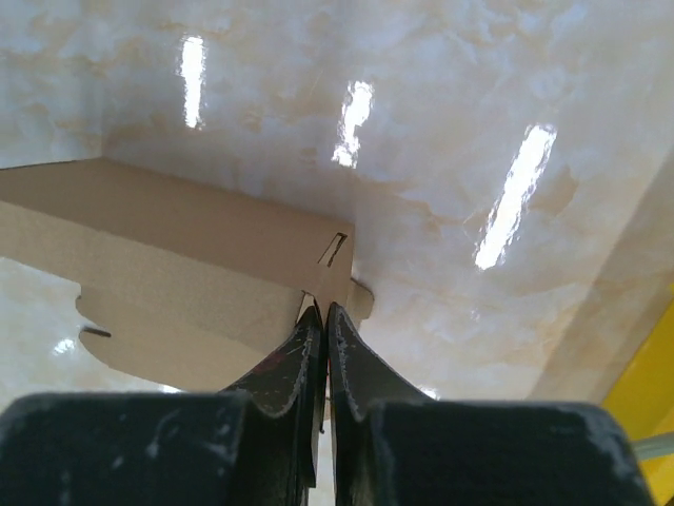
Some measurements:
distance camera point column 216, row 296
Give it in millimetres.
About 126 millimeters.
Where along the depth axis is point column 313, row 287, counting from the camera in millimetres?
About 124 millimeters.
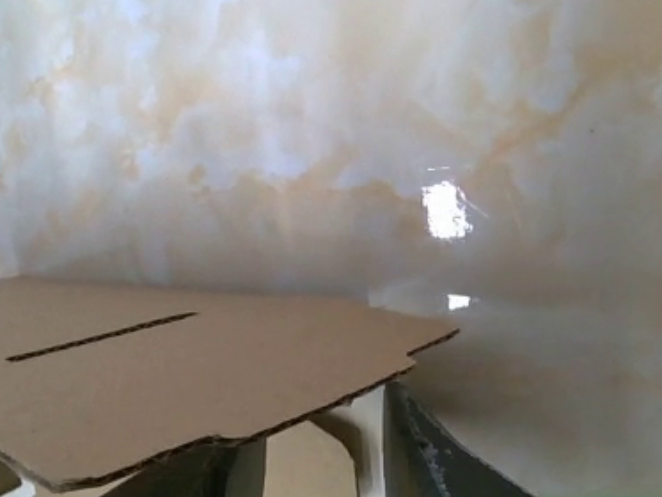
distance camera point column 387, row 153
Give it in millimetres.
About 143 millimeters.
Where along the depth axis is point column 151, row 80, counting from the camera in millimetres?
About 186 millimeters.
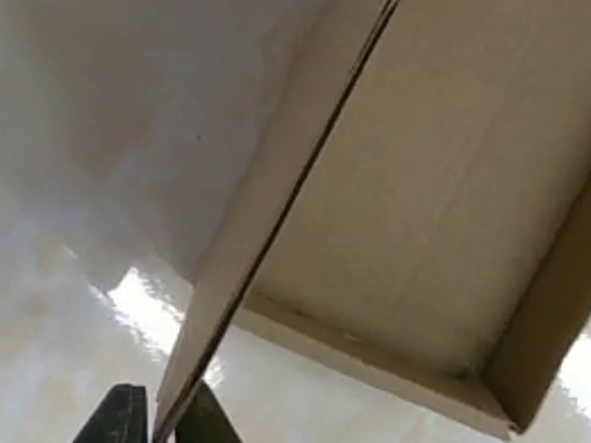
distance camera point column 414, row 89
Give it in millimetres.
About 239 millimeters.
Where along the depth axis is point column 526, row 253, counting from the camera in millimetres?
About 255 millimeters.
